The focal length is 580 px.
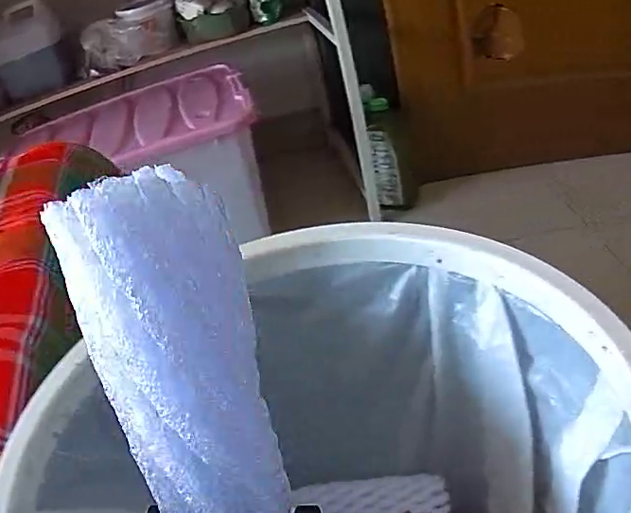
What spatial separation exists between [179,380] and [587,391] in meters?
0.171

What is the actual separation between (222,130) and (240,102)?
94 mm

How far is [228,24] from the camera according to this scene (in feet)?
3.783

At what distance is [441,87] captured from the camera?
1.171 m

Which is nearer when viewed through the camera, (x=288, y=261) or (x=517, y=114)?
(x=288, y=261)

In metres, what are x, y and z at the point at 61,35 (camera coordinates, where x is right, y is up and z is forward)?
(-0.535, 0.522, 1.156)

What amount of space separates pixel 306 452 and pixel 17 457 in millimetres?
149

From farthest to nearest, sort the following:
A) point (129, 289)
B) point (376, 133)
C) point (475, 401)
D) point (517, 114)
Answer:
point (517, 114) → point (376, 133) → point (475, 401) → point (129, 289)

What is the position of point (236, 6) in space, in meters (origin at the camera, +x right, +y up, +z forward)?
(-0.144, 0.535, 1.147)

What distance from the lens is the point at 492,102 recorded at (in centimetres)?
119.7

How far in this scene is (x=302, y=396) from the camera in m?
0.281

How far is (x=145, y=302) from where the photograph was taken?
87mm

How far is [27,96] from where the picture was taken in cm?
116.6

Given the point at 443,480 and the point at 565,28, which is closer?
the point at 443,480

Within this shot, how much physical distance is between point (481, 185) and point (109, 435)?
114.8 centimetres

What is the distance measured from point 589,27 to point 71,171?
44.89 inches

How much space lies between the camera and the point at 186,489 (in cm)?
9.2

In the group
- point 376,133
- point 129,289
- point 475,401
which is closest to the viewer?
point 129,289

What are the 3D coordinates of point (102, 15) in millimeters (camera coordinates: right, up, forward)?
(-466, 588, 1227)

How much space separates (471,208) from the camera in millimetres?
1197

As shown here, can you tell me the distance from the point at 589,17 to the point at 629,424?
3.992 ft

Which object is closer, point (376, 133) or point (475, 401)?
point (475, 401)

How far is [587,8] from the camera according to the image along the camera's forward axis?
109.8 cm
